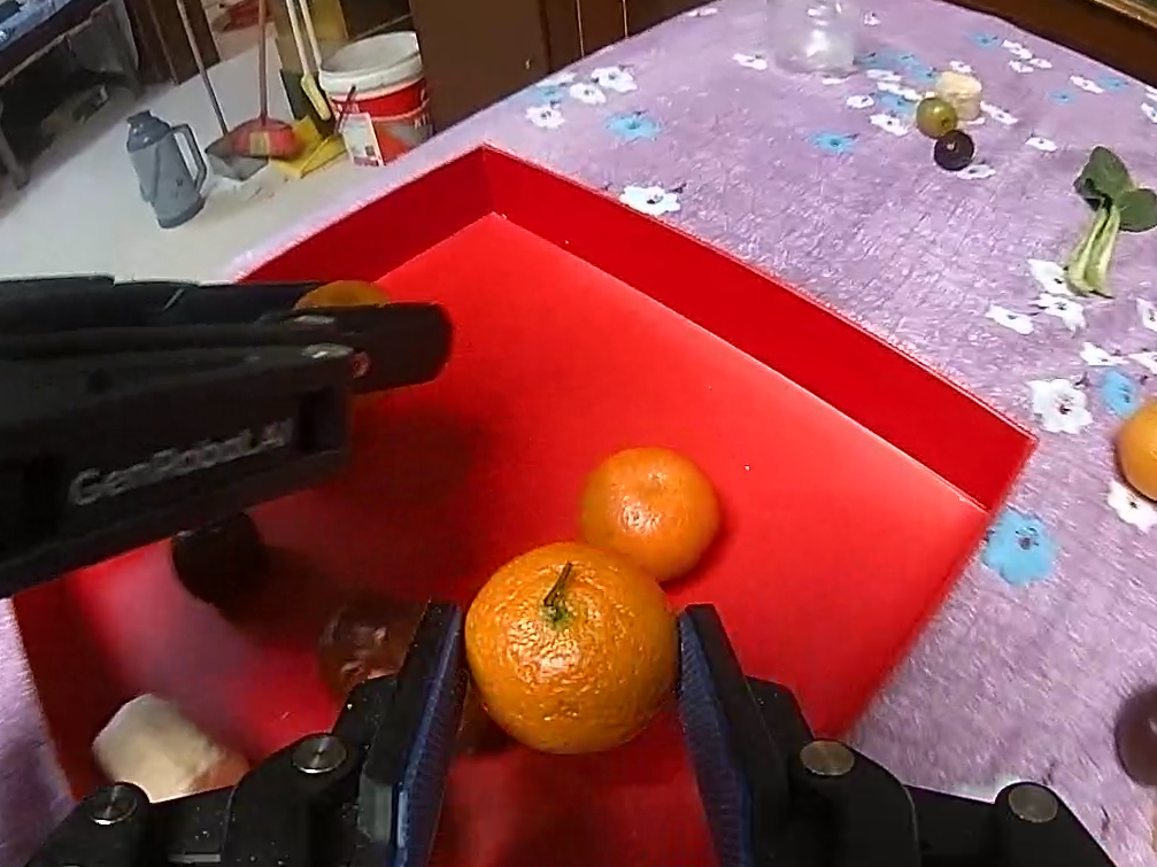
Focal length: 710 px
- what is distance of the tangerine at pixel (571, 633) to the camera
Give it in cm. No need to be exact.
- Close to 10 cm.
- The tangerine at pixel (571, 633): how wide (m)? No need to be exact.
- That'd be about 0.03 m.
